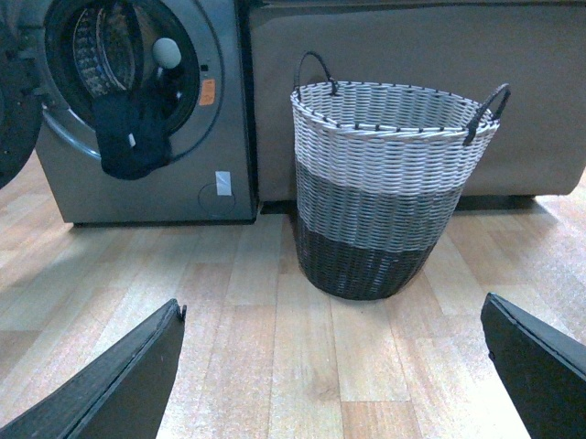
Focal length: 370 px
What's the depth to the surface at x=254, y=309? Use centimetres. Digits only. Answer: 88
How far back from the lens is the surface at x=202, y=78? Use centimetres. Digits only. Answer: 91
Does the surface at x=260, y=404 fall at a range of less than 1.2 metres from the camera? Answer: yes
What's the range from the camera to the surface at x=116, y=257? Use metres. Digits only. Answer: 1.03
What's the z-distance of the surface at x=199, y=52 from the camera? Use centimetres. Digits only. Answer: 88
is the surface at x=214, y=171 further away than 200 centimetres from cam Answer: no
